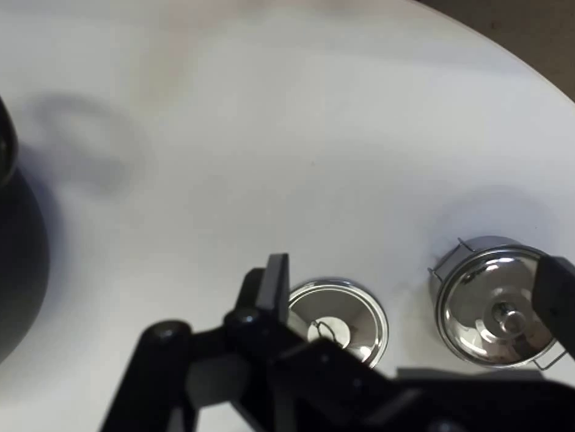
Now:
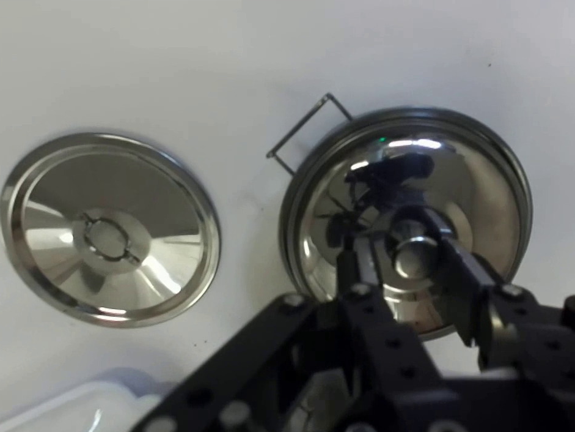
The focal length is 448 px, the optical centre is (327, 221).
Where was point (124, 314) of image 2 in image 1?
hidden
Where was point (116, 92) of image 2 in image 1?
[335, 258]
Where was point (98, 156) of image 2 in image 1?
[324, 290]
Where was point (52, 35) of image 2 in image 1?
[305, 234]
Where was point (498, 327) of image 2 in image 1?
on the gripper
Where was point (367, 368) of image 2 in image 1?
on the gripper
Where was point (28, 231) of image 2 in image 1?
hidden
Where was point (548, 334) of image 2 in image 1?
on the gripper
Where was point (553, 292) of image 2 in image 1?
out of view
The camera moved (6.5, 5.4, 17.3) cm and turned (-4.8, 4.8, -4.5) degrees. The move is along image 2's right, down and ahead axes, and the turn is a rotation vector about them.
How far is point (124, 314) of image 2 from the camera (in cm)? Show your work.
In image 1: hidden, so can't triangulate
Estimated depth ≈ 23.0 cm
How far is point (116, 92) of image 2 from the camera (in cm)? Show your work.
In image 1: (335, 258)
Lens distortion: small
Corrected for the turn = (335, 258) rotated by (4.8, -4.8, 4.5) degrees = (296, 219)
Parallax in x = 296 - 116 = 180 px
Pixels from centre = 296 - 327 = -31 px
Depth = (focal length × move right - pixels from centre × move ahead) / parallax = (448 × 6.5 - (-31) × 17.3) / 180 = (2912 - (-536.3)) / 180 = 3448.3 / 180 = 19.2 cm
